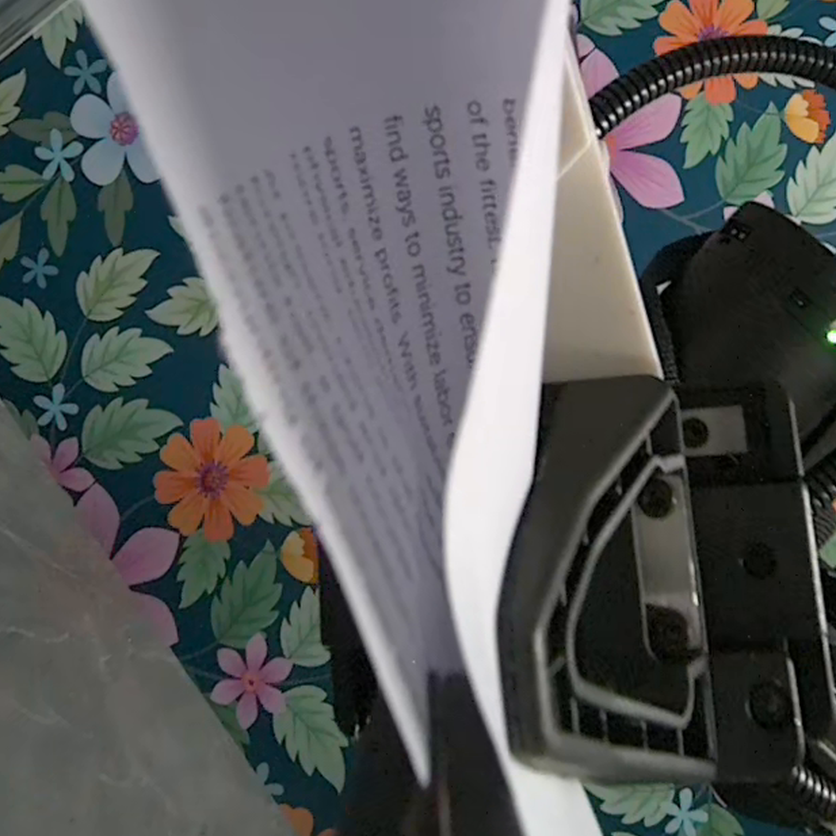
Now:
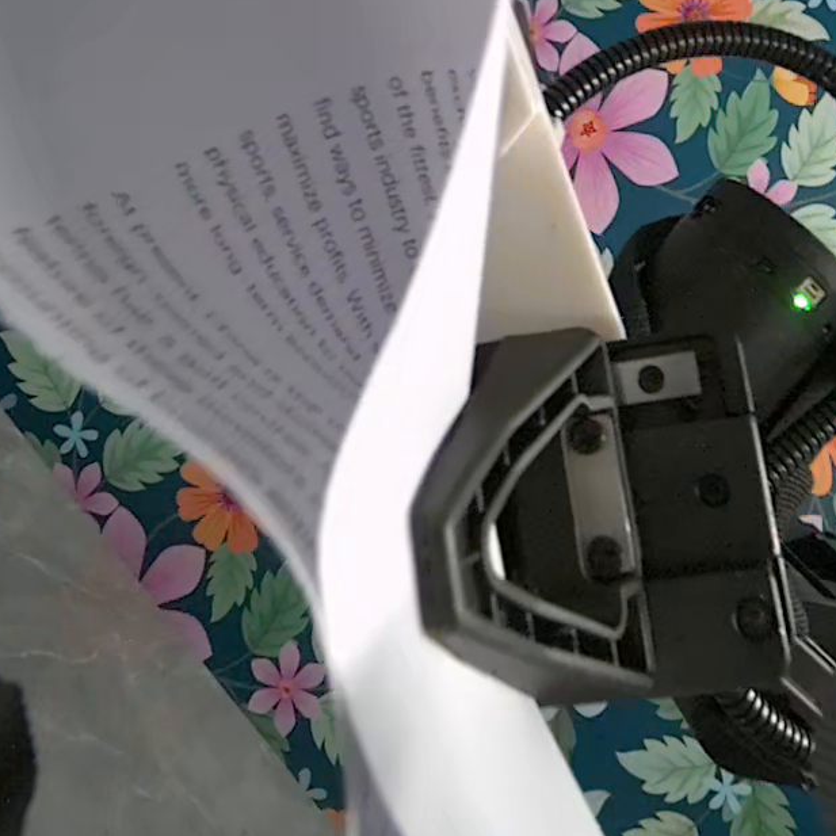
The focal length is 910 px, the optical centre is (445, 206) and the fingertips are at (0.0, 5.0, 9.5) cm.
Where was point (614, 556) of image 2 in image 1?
[680, 631]
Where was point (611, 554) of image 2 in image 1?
[677, 629]
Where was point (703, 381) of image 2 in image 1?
[750, 440]
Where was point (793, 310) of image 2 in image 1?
[825, 346]
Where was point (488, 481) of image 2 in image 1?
[571, 570]
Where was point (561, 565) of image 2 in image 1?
[625, 640]
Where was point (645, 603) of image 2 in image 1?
[709, 683]
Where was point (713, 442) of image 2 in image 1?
[761, 508]
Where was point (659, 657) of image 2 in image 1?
[719, 741]
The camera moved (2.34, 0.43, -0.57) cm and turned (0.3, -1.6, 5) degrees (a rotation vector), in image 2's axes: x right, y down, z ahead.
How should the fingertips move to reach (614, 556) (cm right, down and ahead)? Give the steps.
Same point in image 1: (680, 631)
Lens distortion: small
With the camera's turn undone = (680, 631) rotated by (-0.3, 1.6, -5) degrees = (745, 617)
Parallax in x = 745 - 614 = 131 px
Pixels from centre = 745 - 445 = 300 px
Depth = (focal length * move right - pixels from centre * move ahead) / parallax = (910 * 2.34 - 300 * (-0.57)) / 131 = (2129.4 - (-171)) / 131 = 2300.4 / 131 = 17.6 cm
Right of the camera ~ 3.3 cm
Down from the camera ~ 6.3 cm
From the fingertips = (right, down, depth) - fingertips = (3.3, 6.3, 17.6) - (0.0, 5.0, 9.5) = (3.3, 1.3, 8.1) cm
If I closed now, would that point be between the fingertips? no
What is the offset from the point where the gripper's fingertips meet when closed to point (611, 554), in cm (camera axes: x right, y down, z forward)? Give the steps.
Same point in image 1: (677, 629)
Lens distortion: small
With the camera's turn undone = (677, 629) rotated by (-0.3, 1.6, -5) degrees = (742, 615)
Parallax in x = 742 - 611 = 131 px
Pixels from centre = 742 - 445 = 297 px
Depth = (focal length * move right - pixels from centre * move ahead) / parallax = (910 * 2.34 - 297 * (-0.57)) / 131 = (2129.4 - (-169.29)) / 131 = 2298.69 / 131 = 17.5 cm
Right of the camera ~ 3.2 cm
Down from the camera ~ 6.3 cm
From the fingertips = (right, down, depth) - fingertips = (3.2, 6.3, 17.5) - (0.0, 5.0, 9.5) = (3.2, 1.3, 8.0) cm
If I closed now, would that point be between the fingertips? no
